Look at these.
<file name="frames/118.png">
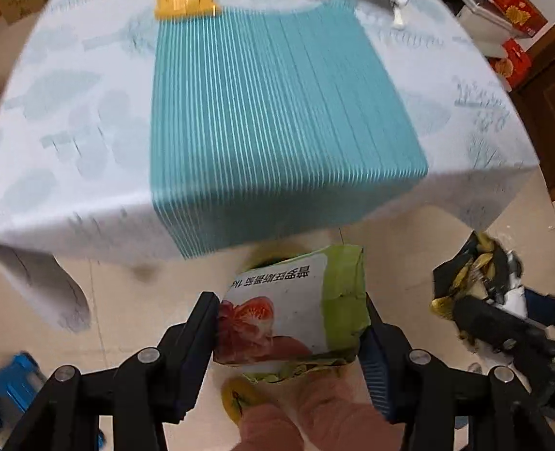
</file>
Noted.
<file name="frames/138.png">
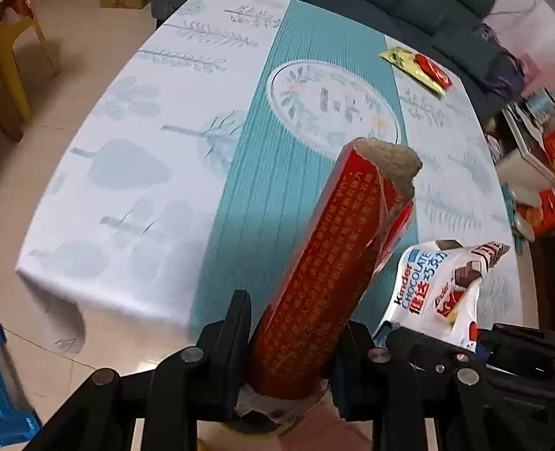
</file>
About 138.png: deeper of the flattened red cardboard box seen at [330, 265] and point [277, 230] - Point [277, 230]
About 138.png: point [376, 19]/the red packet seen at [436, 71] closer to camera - The red packet seen at [436, 71]
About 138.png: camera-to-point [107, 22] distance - 126.6 cm
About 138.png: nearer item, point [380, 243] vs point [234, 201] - Point [380, 243]
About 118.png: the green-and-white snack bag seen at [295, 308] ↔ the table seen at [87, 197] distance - 16.9 cm
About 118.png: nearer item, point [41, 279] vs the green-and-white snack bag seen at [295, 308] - The green-and-white snack bag seen at [295, 308]
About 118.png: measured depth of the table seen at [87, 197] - 17.8 cm
